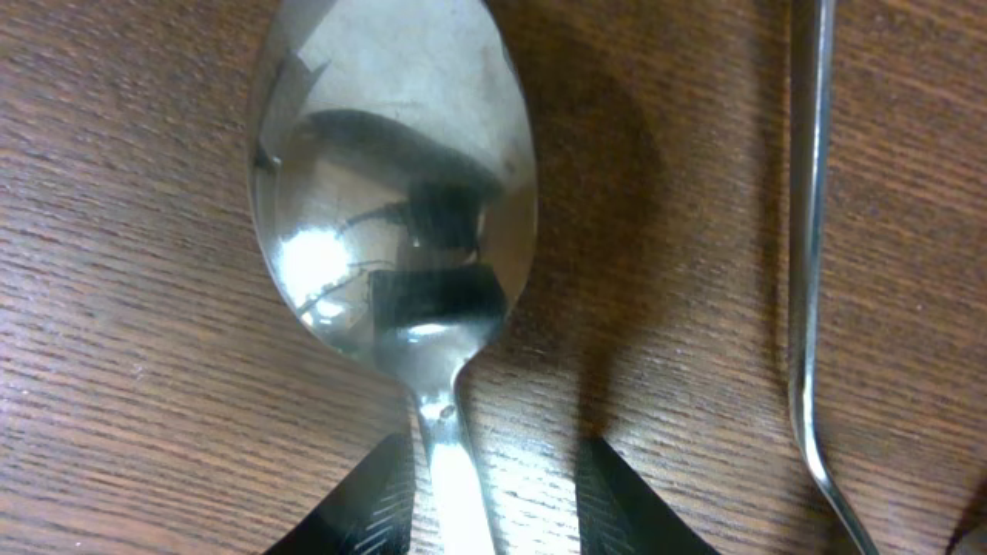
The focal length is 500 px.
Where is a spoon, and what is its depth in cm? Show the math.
Position in the image: (392, 171)
Edges: (273, 276), (526, 276)
Size in pixels = 526 - 273 = 253 px
True size ≈ 3.8 cm
Distance = focal length · true size / size in pixels = 500 · 3.8 / 253 = 7.5 cm
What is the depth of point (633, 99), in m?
0.082
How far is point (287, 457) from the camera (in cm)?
9.9
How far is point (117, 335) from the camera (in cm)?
9.3
